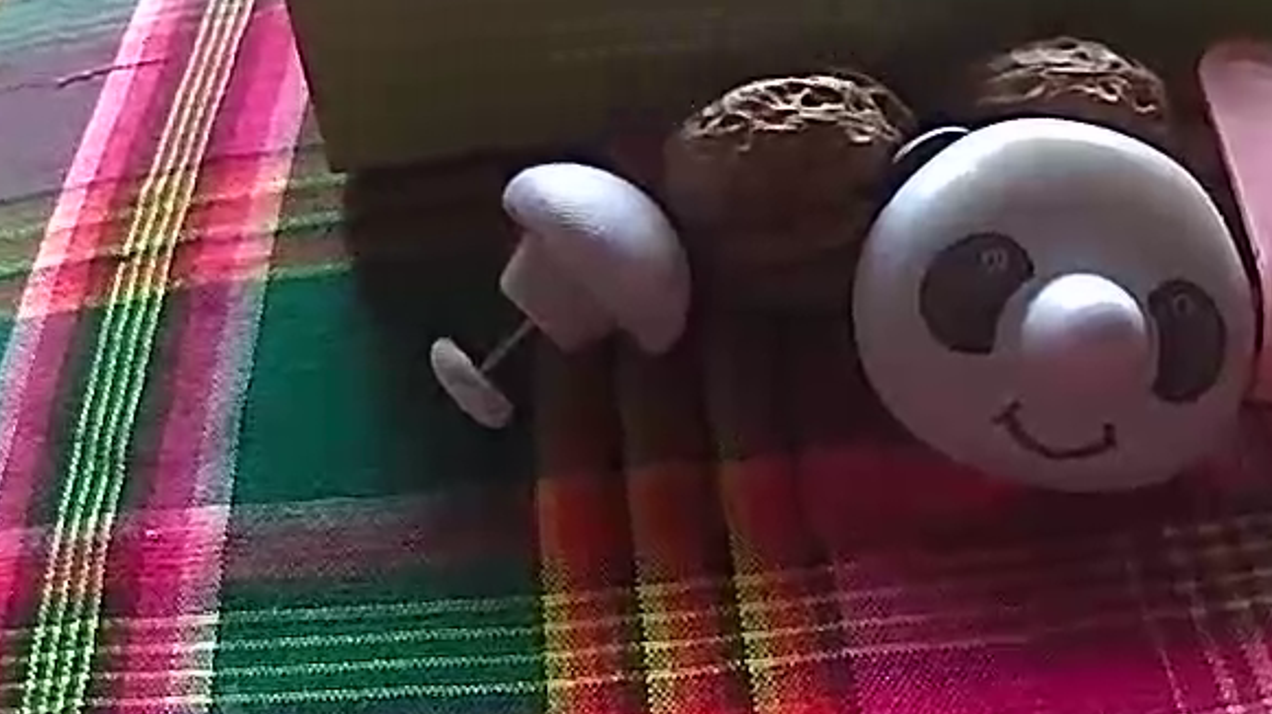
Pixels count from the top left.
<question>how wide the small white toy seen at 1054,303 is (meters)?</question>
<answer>Approximately 0.044 meters</answer>
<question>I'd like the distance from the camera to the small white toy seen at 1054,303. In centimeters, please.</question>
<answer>Approximately 13.6 centimeters</answer>
